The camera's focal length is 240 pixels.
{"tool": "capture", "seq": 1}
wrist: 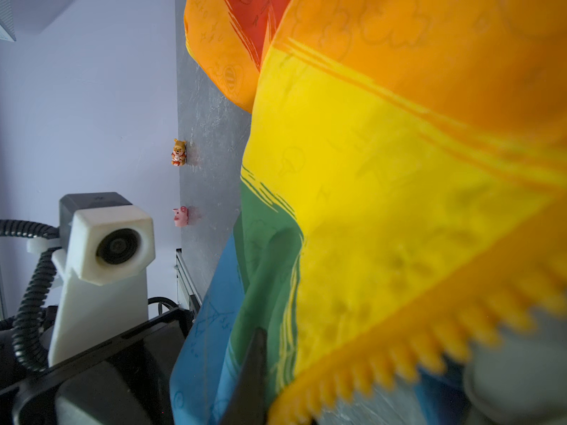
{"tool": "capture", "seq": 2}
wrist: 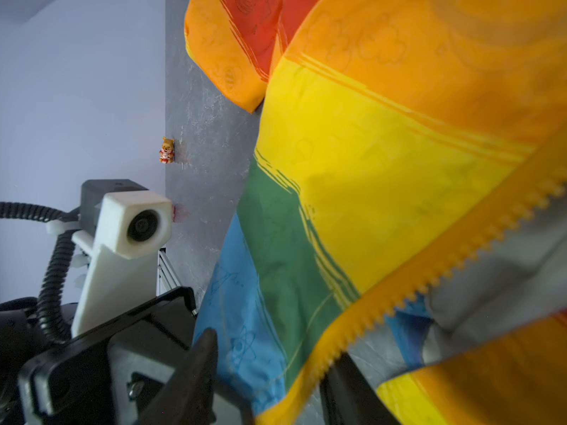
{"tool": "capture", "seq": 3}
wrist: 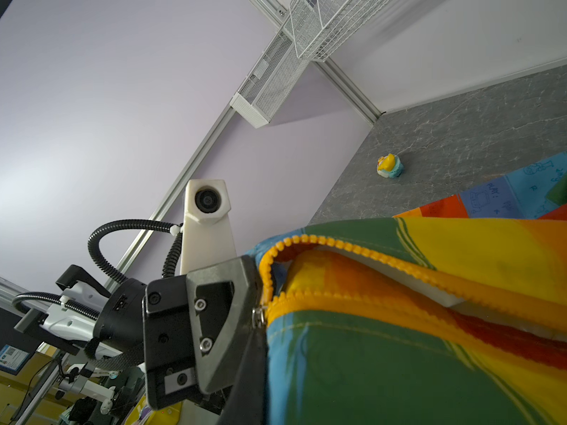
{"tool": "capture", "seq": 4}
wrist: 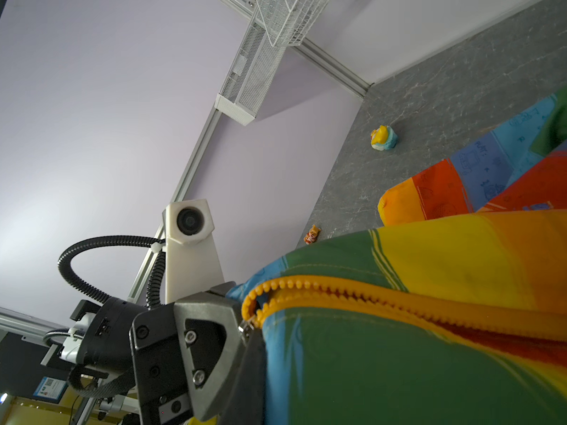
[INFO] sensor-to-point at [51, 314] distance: 625 mm.
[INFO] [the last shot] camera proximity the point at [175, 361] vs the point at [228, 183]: The point at [175, 361].
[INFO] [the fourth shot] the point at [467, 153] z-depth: 347 mm.
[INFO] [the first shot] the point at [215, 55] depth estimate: 207 mm.
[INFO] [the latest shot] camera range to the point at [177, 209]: 178 mm.
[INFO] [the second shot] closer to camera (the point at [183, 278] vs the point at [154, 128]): The point at [183, 278].
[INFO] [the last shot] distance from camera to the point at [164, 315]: 153 mm.
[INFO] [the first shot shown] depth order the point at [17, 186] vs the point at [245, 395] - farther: The point at [17, 186].
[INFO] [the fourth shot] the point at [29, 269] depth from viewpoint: 597 mm.
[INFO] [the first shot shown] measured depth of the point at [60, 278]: 128 mm.
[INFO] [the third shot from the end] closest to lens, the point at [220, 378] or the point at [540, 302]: The point at [540, 302].
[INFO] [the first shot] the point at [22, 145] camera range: 458 mm.
